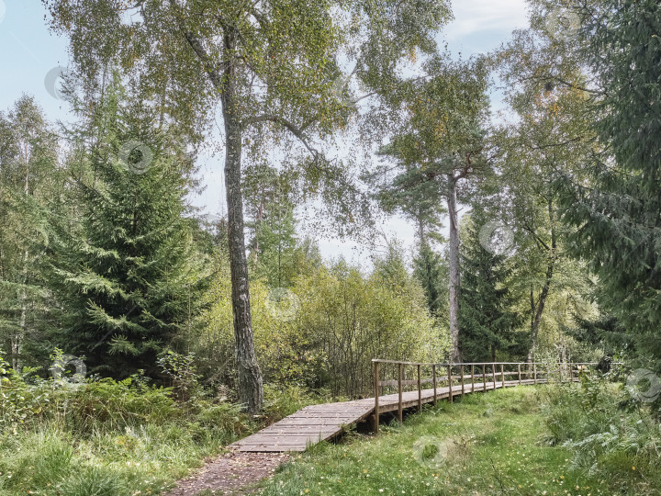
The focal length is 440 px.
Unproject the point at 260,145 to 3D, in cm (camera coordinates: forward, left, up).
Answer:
(891, 143, 209)

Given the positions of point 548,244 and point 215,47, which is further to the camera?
point 548,244

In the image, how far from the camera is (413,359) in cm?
1371

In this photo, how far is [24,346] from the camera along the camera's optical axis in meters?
10.7

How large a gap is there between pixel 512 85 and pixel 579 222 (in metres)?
8.22

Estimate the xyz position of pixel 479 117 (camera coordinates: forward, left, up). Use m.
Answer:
(20.63, -7.10, 6.22)

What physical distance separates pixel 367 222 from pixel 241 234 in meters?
2.72

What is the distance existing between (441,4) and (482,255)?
1734 cm

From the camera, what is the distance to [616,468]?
14.6 feet

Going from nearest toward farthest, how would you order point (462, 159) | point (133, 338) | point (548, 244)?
point (133, 338), point (462, 159), point (548, 244)

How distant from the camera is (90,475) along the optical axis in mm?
3891

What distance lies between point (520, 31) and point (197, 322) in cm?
1174

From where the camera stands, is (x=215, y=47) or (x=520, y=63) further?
(x=520, y=63)

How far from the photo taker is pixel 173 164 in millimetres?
12416

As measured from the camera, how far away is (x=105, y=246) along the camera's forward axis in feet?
35.4

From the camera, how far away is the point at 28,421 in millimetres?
5668

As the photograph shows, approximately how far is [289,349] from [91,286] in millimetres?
4968

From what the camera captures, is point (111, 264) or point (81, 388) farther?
point (111, 264)

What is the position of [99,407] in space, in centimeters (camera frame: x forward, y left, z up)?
(633, 334, -230)

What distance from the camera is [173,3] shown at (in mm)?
7294

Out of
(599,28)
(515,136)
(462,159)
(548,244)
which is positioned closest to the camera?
(599,28)

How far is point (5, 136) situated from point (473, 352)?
27.0 meters

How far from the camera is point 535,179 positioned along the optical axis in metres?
13.1
